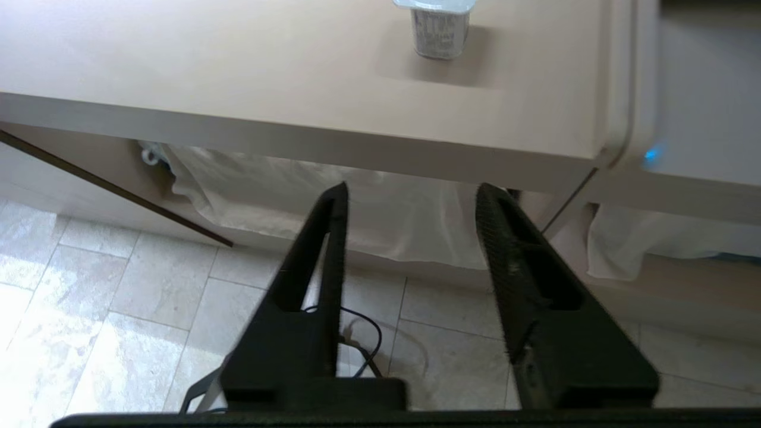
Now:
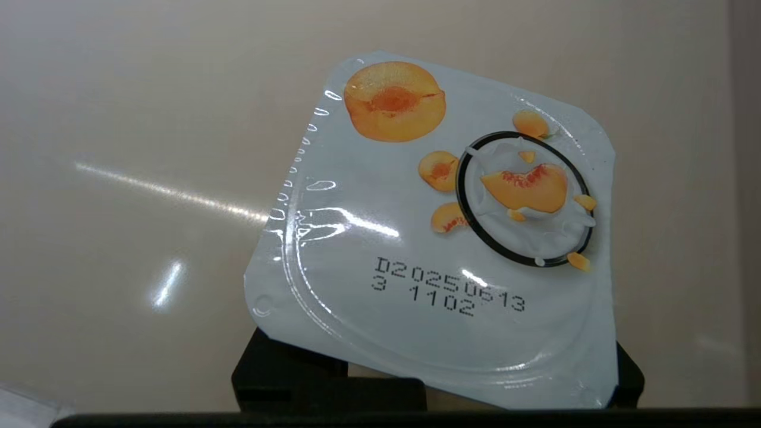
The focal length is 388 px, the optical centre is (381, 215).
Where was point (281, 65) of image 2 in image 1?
out of view
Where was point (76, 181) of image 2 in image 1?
[273, 48]
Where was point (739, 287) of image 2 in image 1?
[601, 31]
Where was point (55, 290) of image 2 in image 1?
[280, 90]
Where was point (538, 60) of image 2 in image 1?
out of view
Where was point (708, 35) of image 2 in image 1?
out of view
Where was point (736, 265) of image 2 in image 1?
[601, 22]
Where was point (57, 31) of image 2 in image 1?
out of view
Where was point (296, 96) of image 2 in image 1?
out of view
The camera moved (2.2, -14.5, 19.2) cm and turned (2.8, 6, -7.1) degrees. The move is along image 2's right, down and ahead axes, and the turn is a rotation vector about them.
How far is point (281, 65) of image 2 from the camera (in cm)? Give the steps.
Match in image 1: out of view, so can't triangulate
Depth ≈ 21.2 cm
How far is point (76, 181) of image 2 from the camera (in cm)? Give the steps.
Match in image 1: (273, 48)
Lens distortion: small
Corrected for the turn = (273, 48) rotated by (-2.8, -6, 7.1) degrees = (252, 50)
Shift in x = 252 − 76 = 176 px
Pixels from centre = 252 − 381 = -129 px
Depth = (focal length × move right − pixels from centre × move ahead) ÷ shift = (388 × 2.2 − (-129) × 19.2) ÷ 176 = (853.6 − (-2476.8)) ÷ 176 = 3330.4 ÷ 176 = 18.9 cm
